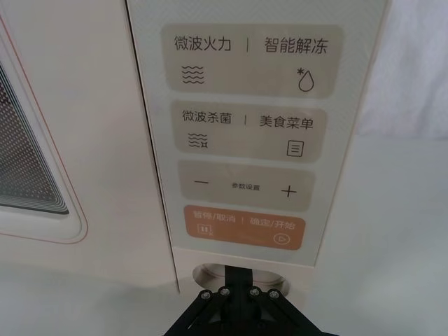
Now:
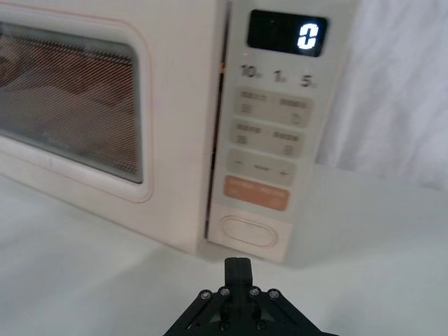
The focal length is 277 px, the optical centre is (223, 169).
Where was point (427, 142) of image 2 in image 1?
[445, 85]
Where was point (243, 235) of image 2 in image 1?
hidden
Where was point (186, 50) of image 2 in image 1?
out of view
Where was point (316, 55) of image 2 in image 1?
out of view
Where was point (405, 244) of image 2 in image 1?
out of view
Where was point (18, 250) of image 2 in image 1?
out of view
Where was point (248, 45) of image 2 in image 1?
out of view
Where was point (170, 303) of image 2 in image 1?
out of view
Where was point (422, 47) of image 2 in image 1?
out of view
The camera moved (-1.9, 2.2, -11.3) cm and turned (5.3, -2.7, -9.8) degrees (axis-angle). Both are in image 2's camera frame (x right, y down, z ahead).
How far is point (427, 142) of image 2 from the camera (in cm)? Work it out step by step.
In image 1: (445, 85)
Lens distortion: small
Corrected for the turn = (445, 85) rotated by (-5.3, 2.7, 9.8) degrees = (472, 150)
Disparity in x = 472 - 427 = 45 px
Pixels from centre = 472 - 223 = 249 px
Depth = (focal length * move right - pixels from centre * move ahead) / disparity = (277 * (-1.9) - 249 * (-11.3)) / 45 = (-526.3 - (-2813.7)) / 45 = 2287.4 / 45 = 50.8 cm
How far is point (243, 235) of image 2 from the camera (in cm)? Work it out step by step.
In image 1: hidden, so can't triangulate
Depth by eye ~ 27.2 cm
